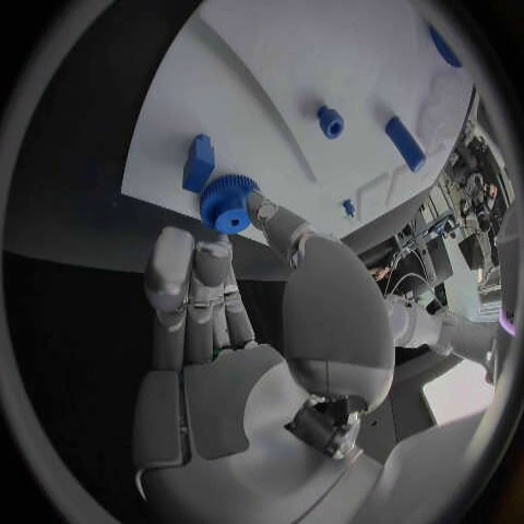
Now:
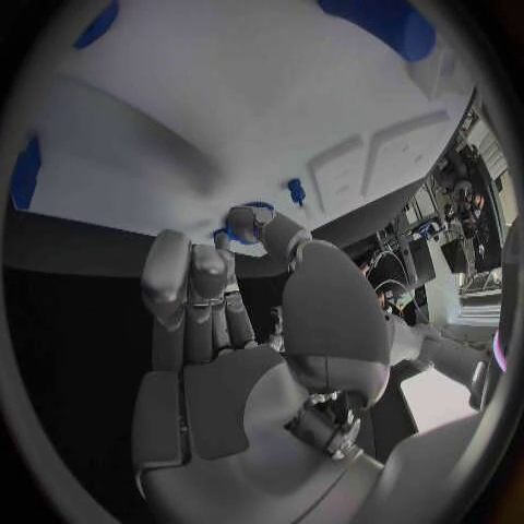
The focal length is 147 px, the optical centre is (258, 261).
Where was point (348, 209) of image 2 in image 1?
[375, 216]
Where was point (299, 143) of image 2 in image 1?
[356, 180]
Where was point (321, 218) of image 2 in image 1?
[356, 225]
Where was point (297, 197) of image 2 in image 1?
[350, 211]
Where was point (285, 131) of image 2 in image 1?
[351, 175]
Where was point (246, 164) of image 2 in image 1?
[327, 192]
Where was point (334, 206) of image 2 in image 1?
[366, 215]
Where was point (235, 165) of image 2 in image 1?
[322, 192]
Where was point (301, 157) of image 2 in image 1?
[355, 187]
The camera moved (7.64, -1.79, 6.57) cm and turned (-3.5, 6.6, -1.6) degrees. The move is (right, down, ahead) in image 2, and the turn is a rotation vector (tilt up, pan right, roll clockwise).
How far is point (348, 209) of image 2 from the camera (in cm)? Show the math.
Same point in image 1: (375, 216)
Lens distortion: too large to triangulate
Estimated depth ≈ 21.8 cm
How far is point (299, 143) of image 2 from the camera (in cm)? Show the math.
Same point in image 1: (356, 180)
Lens distortion: too large to triangulate
Estimated depth ≈ 9.2 cm
